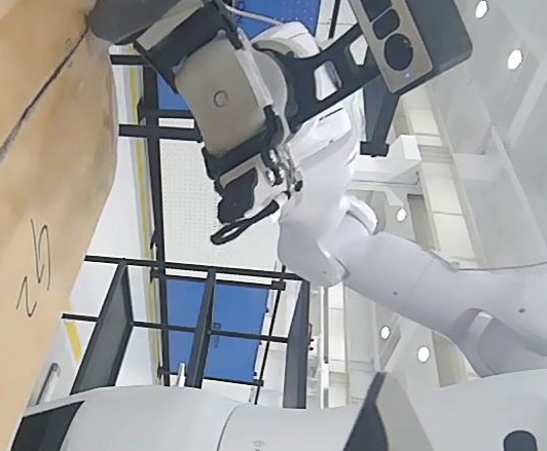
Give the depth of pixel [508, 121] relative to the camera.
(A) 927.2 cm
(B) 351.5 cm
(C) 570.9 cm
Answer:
(C)
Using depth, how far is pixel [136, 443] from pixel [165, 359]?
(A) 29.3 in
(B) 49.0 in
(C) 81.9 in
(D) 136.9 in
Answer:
(D)
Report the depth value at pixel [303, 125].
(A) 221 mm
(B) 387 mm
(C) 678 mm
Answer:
(B)
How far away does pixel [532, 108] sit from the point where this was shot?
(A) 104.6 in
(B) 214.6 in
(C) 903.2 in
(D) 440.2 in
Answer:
(B)
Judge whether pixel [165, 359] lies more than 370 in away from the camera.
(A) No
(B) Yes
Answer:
(A)
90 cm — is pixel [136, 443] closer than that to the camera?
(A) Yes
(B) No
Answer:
(A)
